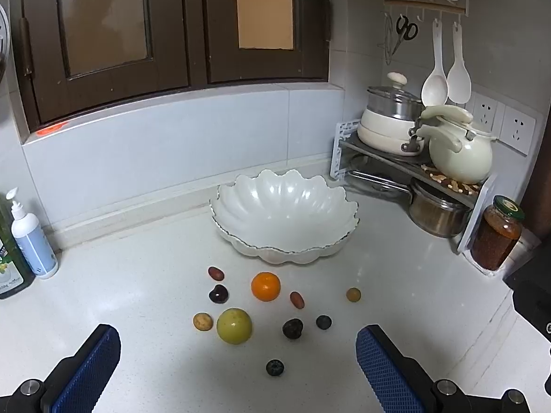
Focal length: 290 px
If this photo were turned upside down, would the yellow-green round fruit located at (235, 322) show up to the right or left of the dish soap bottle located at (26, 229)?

left

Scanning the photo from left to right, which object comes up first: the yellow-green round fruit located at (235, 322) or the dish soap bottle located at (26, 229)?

the dish soap bottle

